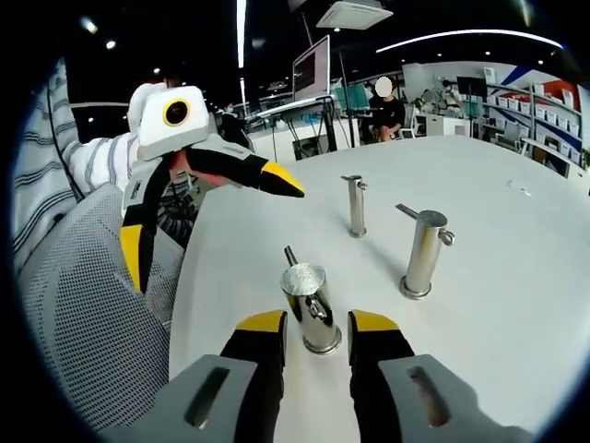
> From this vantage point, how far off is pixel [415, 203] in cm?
Around 24 centimeters
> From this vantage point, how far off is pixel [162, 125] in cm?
Around 12 centimeters
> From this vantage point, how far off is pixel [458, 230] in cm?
Around 17 centimeters
